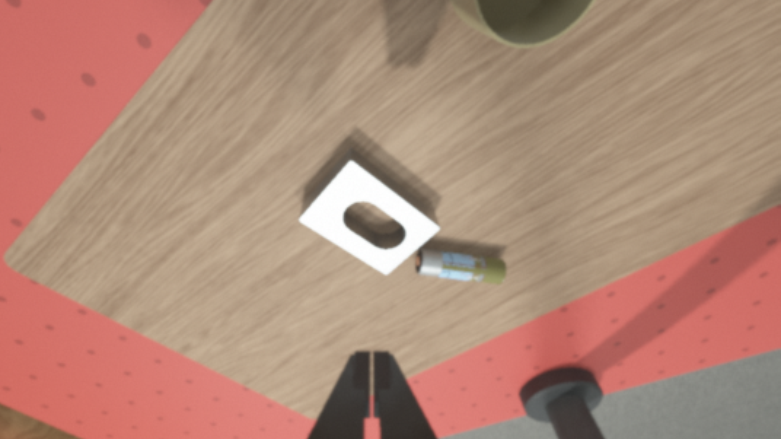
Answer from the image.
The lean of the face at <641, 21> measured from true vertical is 90 degrees.
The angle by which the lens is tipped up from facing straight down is 34 degrees.
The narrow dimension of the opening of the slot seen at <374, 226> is 2.9 cm.
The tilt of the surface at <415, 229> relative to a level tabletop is 0 degrees.
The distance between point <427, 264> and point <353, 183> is 9.1 cm.
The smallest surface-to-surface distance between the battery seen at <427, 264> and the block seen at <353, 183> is 1.2 cm.
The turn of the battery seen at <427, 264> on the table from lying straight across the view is 13 degrees.
